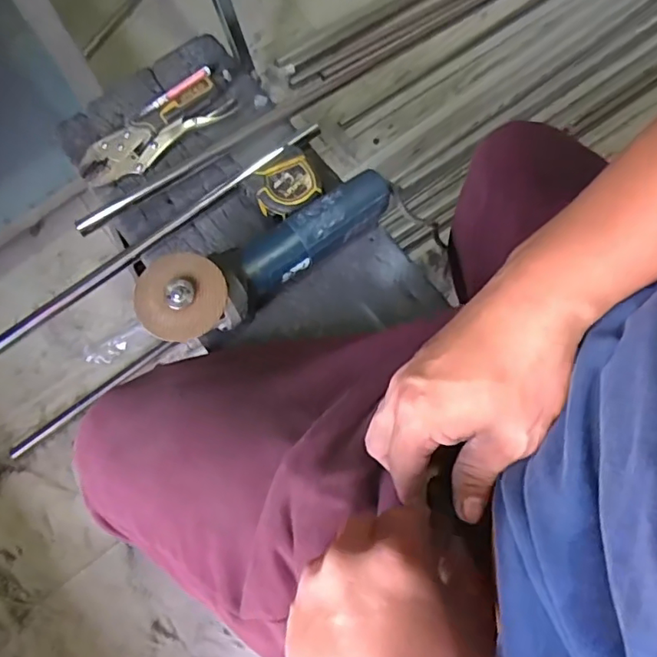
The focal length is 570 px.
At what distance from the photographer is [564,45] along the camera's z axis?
116.8cm

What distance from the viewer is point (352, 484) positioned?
15.72 inches

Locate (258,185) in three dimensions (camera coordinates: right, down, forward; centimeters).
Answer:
(-8.0, -16.3, 65.1)

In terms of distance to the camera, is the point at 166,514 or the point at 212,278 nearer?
the point at 166,514

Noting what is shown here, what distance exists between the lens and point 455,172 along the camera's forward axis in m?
1.120

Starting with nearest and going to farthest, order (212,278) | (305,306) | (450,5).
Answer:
(212,278), (305,306), (450,5)

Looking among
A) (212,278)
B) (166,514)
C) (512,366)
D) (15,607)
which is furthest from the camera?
(15,607)

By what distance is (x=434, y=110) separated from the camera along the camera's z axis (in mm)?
1162

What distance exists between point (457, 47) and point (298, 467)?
3.553ft

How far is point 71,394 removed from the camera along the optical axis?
1.014 meters

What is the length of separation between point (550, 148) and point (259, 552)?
1.861ft

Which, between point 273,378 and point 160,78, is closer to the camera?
point 273,378

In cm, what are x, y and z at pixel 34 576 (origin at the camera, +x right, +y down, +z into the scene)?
(-48.3, 40.8, 93.9)

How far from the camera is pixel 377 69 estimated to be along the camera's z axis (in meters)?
1.170

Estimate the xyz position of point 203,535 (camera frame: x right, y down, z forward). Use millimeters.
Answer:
(-100, 165, 456)

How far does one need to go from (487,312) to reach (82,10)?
1.289 metres

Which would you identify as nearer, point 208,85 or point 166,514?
point 166,514

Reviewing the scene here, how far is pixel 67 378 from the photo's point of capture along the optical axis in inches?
40.18

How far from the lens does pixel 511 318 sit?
297mm

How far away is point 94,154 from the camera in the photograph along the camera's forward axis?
2.242ft

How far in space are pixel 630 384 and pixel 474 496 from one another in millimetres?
115

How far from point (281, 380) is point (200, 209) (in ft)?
0.893

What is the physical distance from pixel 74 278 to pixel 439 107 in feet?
2.584
